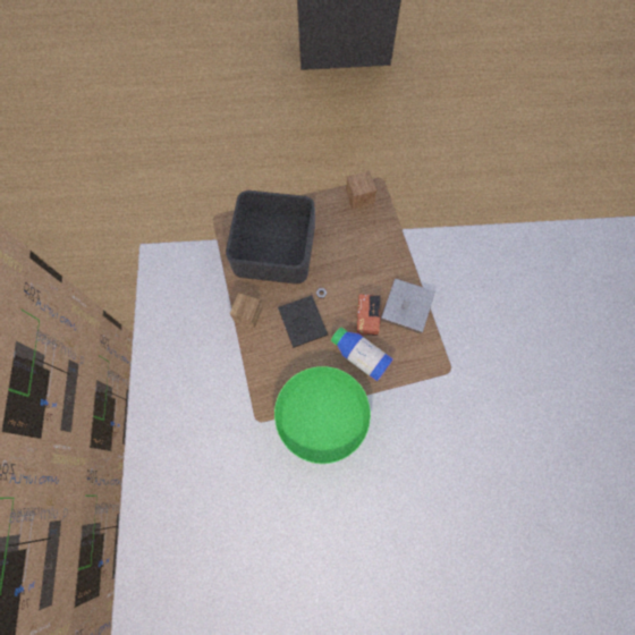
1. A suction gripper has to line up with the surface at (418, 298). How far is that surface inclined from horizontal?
0 degrees
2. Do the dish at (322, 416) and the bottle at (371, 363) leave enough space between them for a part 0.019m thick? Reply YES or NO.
YES
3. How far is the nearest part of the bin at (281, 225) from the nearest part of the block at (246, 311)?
0.045m
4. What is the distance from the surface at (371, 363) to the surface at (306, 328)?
0.133m
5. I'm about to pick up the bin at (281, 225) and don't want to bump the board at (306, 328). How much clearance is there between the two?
0.031m
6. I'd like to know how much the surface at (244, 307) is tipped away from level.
0 degrees
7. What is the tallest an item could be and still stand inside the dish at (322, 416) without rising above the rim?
0.045m
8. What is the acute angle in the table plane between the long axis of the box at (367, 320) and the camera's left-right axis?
86 degrees
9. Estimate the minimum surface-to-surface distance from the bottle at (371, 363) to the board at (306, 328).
0.014m
